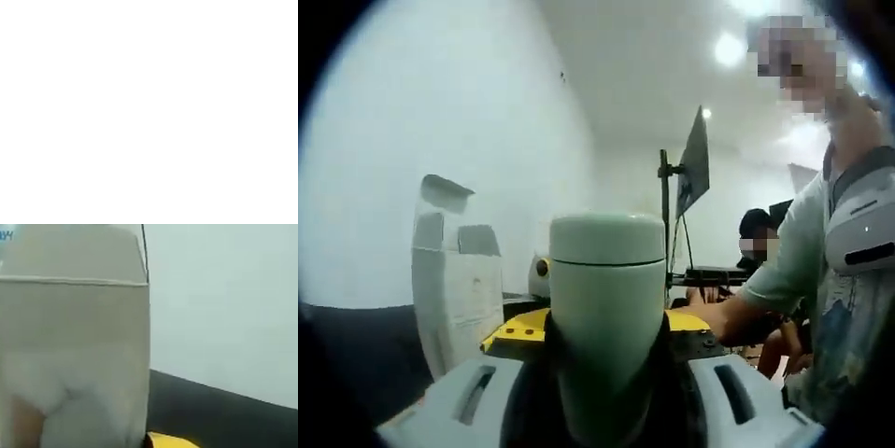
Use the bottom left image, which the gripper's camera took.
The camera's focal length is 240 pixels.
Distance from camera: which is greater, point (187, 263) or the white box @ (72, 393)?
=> point (187, 263)
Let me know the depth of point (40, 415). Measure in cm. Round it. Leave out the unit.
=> 8
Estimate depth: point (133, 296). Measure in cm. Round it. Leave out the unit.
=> 10
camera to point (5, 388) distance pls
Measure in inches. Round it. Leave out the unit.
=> 3
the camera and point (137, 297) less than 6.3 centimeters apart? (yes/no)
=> No.
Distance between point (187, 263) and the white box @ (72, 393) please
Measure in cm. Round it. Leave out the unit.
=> 54
